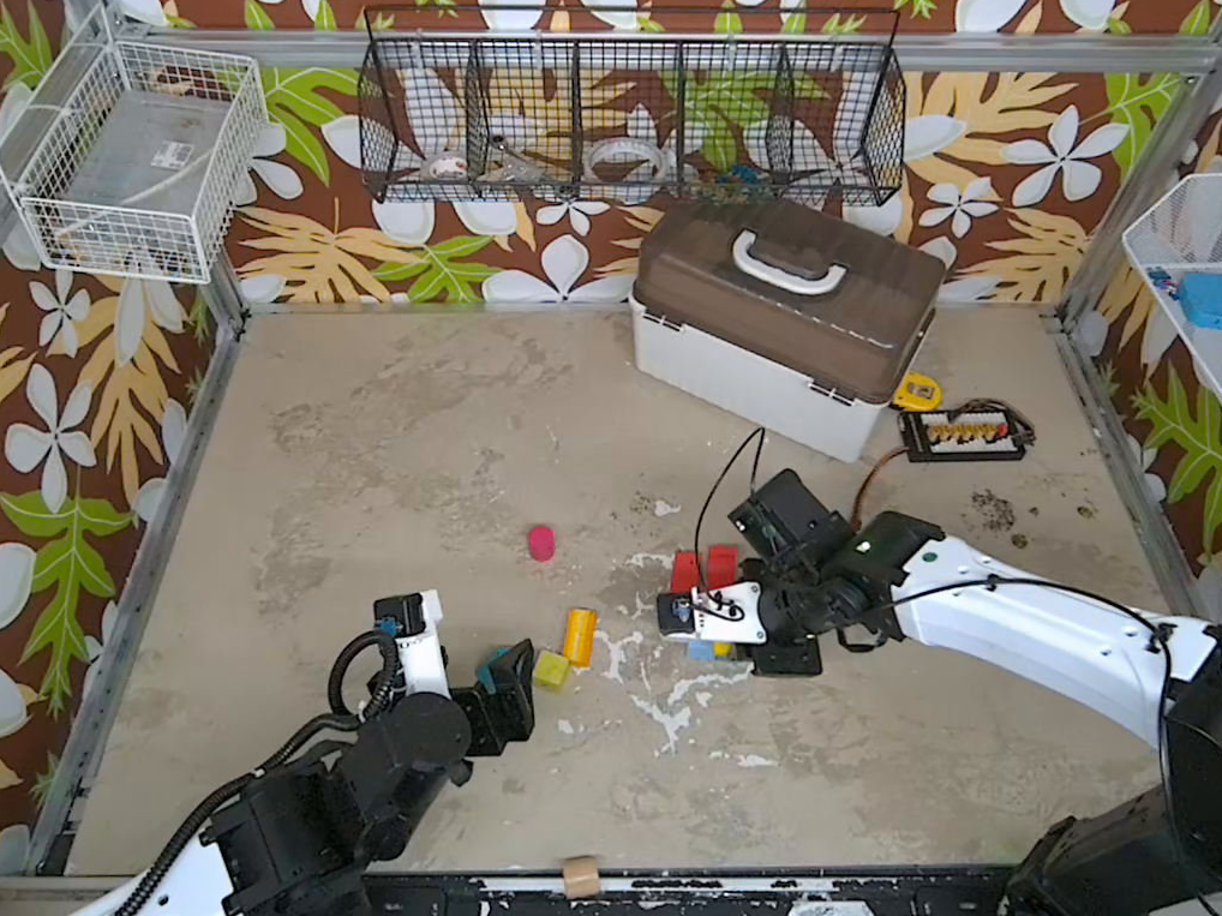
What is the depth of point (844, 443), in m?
1.06
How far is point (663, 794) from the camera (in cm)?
83.4
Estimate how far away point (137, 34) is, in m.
0.93
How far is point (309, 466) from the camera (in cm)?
107.0
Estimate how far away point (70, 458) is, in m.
0.90
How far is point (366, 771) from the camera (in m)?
0.56
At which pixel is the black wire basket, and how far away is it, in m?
(478, 106), 0.990 m
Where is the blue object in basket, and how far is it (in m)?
(1214, 300), 0.872 m
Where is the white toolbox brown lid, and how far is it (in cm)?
(785, 312), 95.9 cm
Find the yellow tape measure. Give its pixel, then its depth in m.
(916, 393), 1.112 m
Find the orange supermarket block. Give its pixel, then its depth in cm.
(582, 626), 92.6 cm
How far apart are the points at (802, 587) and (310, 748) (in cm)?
38.5
